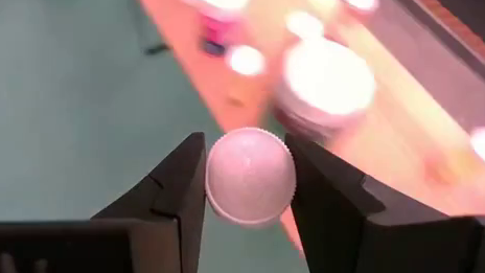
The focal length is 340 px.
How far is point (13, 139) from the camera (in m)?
0.44
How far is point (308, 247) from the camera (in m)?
0.09
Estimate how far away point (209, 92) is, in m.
0.33
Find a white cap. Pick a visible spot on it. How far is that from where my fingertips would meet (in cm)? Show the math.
Where the fingertips would meet: pixel (254, 150), depth ~ 10.9 cm
White cap: pixel (249, 176), depth ~ 9.5 cm
Ahead = object depth - fingertip depth = 9.5 - 10.9 = -1.4 cm
Right of the fingertips ~ -0.3 cm
Down from the fingertips ~ 0.5 cm
Total distance = sqrt(ahead**2 + right**2 + down**2) = sqrt((-1.4)**2 + (-0.3)**2 + 0.5**2) = 1.5 cm
